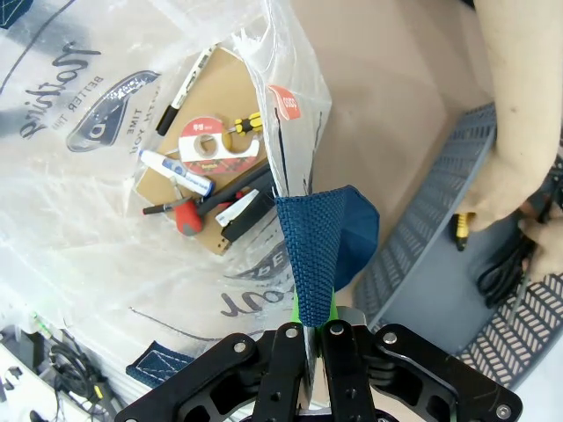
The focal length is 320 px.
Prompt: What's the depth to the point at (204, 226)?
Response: I'd estimate 372 millimeters.

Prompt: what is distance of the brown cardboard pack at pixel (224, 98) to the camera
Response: The brown cardboard pack at pixel (224, 98) sits about 350 millimeters away.

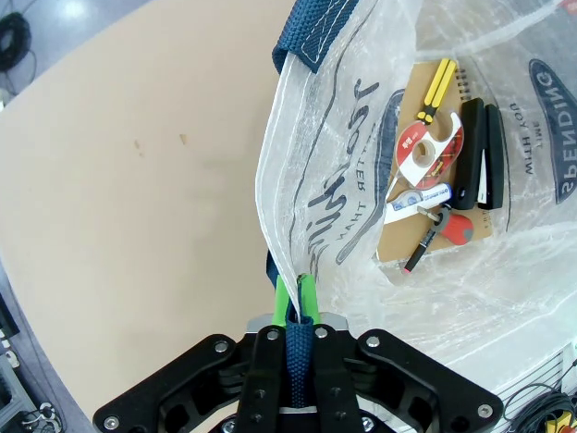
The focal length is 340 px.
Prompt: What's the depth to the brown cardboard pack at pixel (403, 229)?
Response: I'd estimate 344 millimeters.

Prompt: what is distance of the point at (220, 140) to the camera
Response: The point at (220, 140) sits about 357 millimeters away.

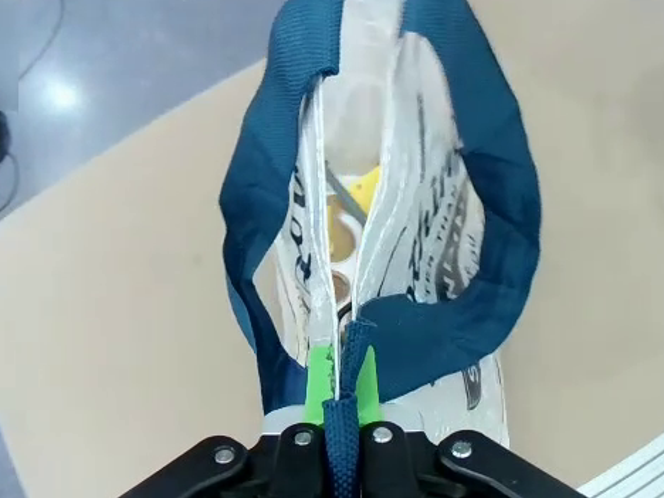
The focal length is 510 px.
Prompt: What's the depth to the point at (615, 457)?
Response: I'd estimate 454 millimeters.

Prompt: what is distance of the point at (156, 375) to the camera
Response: The point at (156, 375) sits about 550 millimeters away.

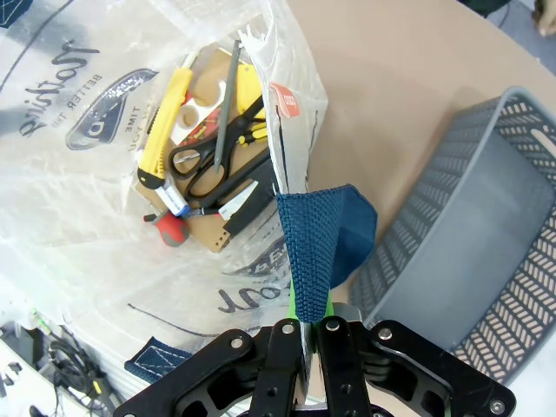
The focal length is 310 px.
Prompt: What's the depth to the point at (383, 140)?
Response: I'd estimate 339 millimeters.

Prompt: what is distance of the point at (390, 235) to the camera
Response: The point at (390, 235) sits about 340 millimeters away.

